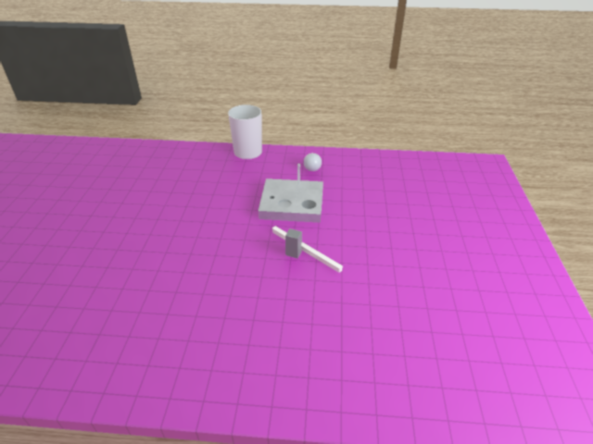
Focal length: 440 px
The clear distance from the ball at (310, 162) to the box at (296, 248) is 10.3in.
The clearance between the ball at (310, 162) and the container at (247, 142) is 5.0in.
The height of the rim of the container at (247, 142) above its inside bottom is 4.2in.
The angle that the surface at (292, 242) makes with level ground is 89°.
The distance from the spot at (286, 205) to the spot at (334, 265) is 7.5in.
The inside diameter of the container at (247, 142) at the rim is 3.0in.
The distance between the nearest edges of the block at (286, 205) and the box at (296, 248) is 3.3in.
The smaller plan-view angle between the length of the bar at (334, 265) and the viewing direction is 49°.
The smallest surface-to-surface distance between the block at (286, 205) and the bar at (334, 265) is 1.3in.
